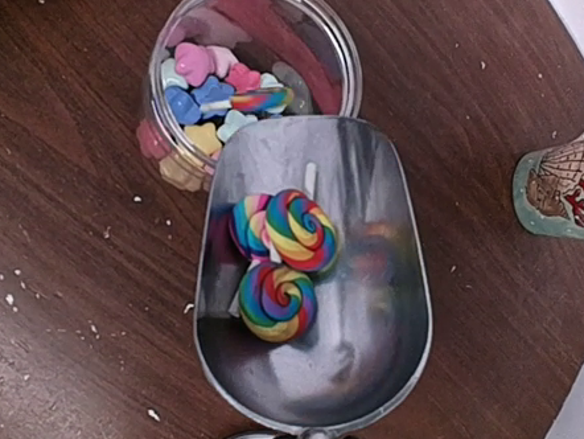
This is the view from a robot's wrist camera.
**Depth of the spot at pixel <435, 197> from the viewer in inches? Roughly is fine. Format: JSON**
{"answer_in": 12}

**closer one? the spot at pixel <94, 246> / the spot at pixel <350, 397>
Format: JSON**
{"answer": "spot at pixel <350, 397>"}

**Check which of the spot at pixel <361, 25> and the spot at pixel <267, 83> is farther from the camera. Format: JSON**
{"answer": "spot at pixel <361, 25>"}

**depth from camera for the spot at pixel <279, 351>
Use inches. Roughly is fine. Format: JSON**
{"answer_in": 4}

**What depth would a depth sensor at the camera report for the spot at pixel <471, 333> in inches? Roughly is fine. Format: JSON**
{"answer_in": 13}

